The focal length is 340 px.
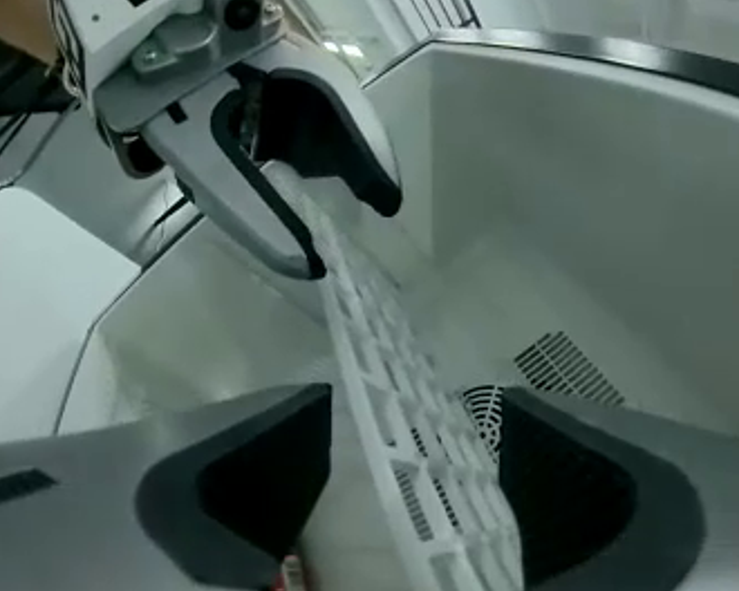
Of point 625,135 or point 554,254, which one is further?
point 554,254

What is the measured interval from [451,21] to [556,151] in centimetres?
503.7

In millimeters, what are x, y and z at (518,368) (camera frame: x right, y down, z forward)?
(121, 64, 266)

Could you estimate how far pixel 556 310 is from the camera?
269 millimetres

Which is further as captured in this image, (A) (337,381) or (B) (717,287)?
(A) (337,381)

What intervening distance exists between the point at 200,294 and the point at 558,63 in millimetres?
318

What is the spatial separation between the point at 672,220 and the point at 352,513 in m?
0.32

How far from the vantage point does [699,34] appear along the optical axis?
2.06 metres

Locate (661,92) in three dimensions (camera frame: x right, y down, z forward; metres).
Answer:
(0.095, -0.062, 0.072)

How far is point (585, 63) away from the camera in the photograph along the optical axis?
0.322 feet

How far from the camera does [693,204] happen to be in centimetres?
9.1

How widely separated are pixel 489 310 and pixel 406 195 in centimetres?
13.3

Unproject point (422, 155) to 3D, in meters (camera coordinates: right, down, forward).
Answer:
(0.044, -0.119, 0.267)

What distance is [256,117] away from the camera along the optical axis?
17.0 cm

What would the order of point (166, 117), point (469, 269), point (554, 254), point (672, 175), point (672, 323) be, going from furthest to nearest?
point (469, 269), point (554, 254), point (672, 323), point (166, 117), point (672, 175)

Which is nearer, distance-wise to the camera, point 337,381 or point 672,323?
point 672,323

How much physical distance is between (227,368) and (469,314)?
0.852ft

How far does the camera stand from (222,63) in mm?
129

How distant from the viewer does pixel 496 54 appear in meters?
0.14

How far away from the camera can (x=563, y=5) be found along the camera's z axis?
3390 mm

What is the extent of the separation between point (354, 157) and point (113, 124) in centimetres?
11.0

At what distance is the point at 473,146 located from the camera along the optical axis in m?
0.26

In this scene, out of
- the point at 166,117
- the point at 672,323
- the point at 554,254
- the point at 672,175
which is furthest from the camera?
the point at 554,254
